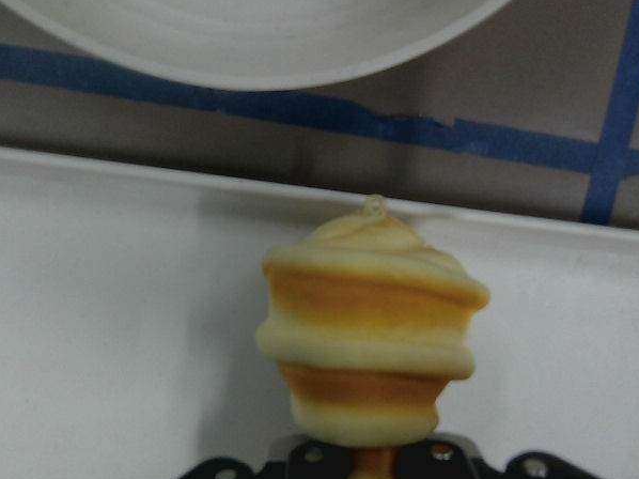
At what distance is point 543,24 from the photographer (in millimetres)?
146

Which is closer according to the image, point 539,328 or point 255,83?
point 255,83

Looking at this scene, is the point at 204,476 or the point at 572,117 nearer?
the point at 204,476

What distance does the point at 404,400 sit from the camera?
0.115m

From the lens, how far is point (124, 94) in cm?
14.7

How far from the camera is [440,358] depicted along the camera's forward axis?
0.116 m

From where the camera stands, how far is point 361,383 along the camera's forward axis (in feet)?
0.369

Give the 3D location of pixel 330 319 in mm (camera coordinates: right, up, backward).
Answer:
(3, -18, -113)

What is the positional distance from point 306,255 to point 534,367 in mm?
102

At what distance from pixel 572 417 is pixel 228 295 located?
127mm

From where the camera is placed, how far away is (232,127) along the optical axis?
0.150 meters

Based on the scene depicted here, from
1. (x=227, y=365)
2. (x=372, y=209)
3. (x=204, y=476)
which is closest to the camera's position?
(x=204, y=476)

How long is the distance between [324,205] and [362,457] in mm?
69

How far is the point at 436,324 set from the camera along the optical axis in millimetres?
118

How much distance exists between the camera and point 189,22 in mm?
135

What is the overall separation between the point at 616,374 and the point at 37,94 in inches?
8.17

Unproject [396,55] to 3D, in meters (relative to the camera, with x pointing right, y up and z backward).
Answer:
(0.019, 0.044, -0.119)

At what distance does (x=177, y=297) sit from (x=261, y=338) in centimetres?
5.2

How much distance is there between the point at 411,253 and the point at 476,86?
2.41 inches

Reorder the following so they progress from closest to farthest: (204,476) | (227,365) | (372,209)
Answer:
(204,476) → (372,209) → (227,365)

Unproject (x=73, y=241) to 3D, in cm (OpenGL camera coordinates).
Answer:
(-7.6, 0.0, -15.5)

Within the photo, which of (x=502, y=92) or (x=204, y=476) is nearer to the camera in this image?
(x=204, y=476)

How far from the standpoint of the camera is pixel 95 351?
163 millimetres
